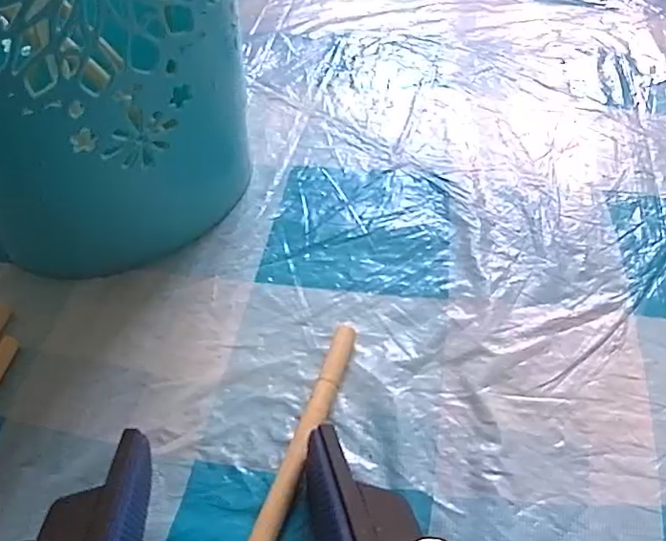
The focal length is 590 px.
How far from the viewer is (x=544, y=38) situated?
26.7cm

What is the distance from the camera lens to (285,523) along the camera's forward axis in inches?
4.62

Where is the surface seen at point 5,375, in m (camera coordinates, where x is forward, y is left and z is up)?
(0.146, 0.092, -0.029)

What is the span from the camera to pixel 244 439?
0.133m

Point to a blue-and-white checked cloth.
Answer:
(567, 257)

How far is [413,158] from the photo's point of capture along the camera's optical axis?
0.669 ft

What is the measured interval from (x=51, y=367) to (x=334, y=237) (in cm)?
9.1

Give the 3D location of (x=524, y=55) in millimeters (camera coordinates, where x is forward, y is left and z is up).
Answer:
(254, -92, 100)

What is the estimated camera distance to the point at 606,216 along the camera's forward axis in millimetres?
180

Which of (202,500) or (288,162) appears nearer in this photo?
(202,500)

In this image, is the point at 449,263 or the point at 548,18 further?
the point at 548,18

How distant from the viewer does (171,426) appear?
13.5 cm

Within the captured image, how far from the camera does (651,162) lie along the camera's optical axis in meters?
0.198

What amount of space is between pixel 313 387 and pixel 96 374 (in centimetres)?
5.8

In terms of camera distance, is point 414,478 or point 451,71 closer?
point 414,478

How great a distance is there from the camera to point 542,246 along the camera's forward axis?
6.76 inches

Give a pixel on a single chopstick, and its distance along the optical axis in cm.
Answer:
(280, 506), 11.9 cm

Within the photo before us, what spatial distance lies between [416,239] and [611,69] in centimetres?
15.5
